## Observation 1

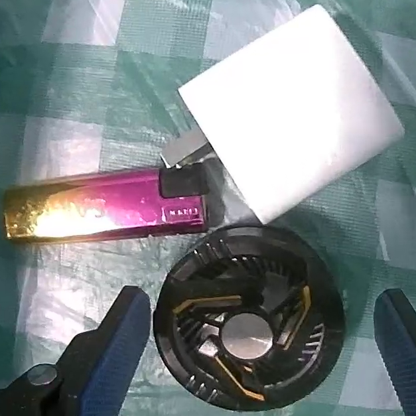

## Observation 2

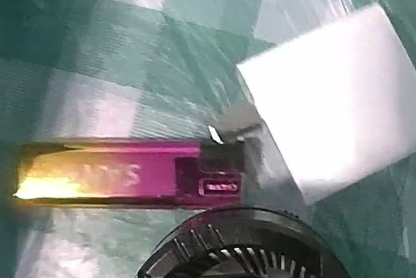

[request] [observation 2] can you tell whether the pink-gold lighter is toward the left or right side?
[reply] left
